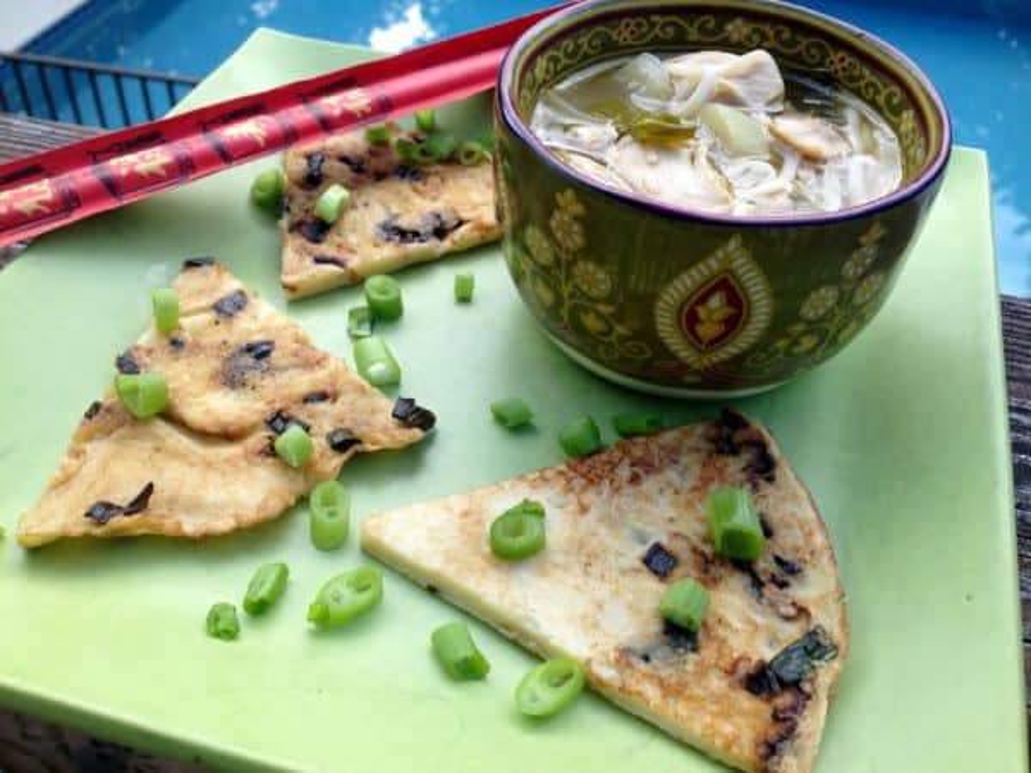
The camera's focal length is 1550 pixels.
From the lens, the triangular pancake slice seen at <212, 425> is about 37.0 cm away.
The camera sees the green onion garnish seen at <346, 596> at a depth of 33.3 cm.
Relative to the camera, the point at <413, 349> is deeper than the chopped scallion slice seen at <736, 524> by 5.8 cm.
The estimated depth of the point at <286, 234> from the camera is 43.2 cm.
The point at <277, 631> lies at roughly 33.0 cm from the camera.
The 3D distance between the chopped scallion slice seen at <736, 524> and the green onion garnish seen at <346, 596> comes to 8.8 cm.
